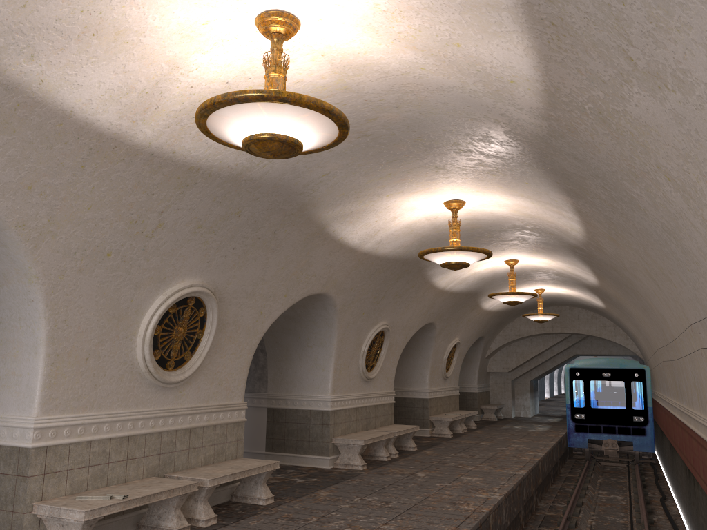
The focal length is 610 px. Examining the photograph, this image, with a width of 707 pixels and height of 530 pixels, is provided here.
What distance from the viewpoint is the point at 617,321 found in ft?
60.8

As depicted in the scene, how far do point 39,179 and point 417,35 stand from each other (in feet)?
9.93

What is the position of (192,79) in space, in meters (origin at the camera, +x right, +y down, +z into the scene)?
(-1.22, -1.42, 4.67)

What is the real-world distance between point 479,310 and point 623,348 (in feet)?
27.5

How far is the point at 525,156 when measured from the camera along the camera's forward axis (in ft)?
19.3

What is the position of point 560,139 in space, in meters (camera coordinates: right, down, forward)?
(1.63, -0.99, 4.82)

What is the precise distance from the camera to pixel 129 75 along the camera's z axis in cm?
440

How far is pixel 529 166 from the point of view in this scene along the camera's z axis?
6.18 meters

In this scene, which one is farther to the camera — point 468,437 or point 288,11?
point 468,437

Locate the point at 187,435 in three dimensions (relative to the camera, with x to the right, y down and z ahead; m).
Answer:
(-1.96, 2.00, 7.21)

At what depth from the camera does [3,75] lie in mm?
3931

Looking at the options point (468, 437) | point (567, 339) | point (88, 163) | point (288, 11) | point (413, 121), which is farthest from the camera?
point (567, 339)

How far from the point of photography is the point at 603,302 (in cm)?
1580

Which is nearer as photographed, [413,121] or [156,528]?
[413,121]

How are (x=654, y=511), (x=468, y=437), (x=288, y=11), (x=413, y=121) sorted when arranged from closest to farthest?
(x=288, y=11) < (x=413, y=121) < (x=654, y=511) < (x=468, y=437)

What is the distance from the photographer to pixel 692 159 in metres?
3.03

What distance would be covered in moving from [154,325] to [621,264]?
19.8ft

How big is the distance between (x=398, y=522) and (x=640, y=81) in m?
5.59

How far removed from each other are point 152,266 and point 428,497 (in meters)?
4.86

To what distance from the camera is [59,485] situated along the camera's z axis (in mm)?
5557

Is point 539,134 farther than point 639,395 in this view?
No

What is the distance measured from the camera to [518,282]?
15.8m

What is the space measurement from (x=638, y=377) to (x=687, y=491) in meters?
5.64
